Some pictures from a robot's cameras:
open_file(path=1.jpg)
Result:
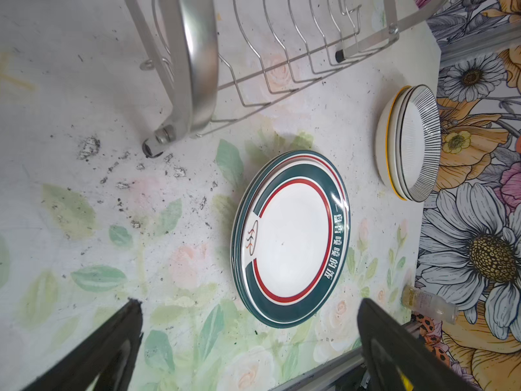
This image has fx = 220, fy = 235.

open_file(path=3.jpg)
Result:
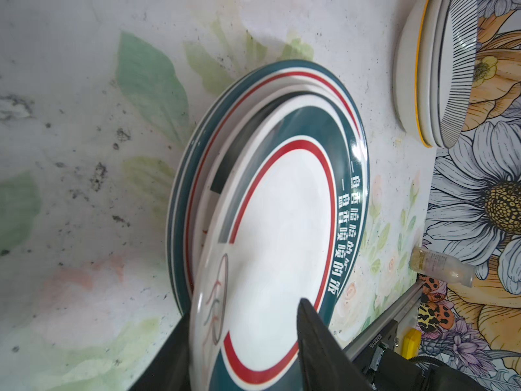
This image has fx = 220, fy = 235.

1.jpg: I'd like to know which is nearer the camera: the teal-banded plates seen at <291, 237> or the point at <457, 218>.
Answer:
For the teal-banded plates seen at <291, 237> versus the point at <457, 218>, closer to the camera is the teal-banded plates seen at <291, 237>.
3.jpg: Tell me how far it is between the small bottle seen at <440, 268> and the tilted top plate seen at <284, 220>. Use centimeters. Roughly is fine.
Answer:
Between the small bottle seen at <440, 268> and the tilted top plate seen at <284, 220>, the distance is 47 centimeters.
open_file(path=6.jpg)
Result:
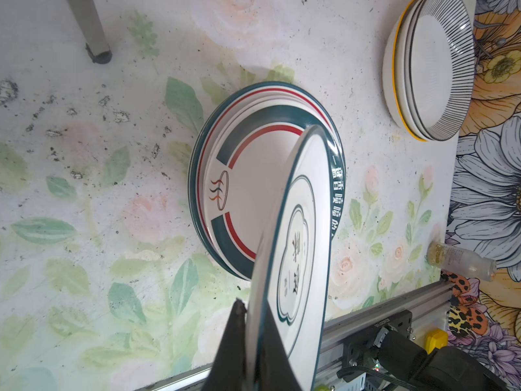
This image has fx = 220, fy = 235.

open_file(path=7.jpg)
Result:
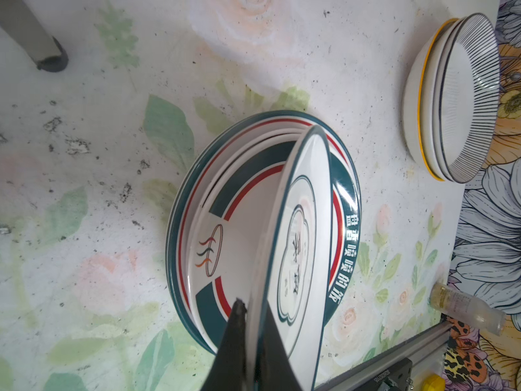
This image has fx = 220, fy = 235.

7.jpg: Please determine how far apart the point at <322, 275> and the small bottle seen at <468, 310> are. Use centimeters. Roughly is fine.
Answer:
A string stretched from the point at <322, 275> to the small bottle seen at <468, 310> would measure 41 centimeters.
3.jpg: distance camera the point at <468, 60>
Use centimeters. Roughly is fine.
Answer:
The point at <468, 60> appears at a camera distance of 36 centimeters.
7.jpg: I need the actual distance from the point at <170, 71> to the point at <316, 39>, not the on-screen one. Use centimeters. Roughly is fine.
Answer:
Between the point at <170, 71> and the point at <316, 39>, the distance is 15 centimeters.
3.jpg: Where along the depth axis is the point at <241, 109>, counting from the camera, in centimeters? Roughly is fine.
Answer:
From the lens, the point at <241, 109> is about 11 centimeters away.
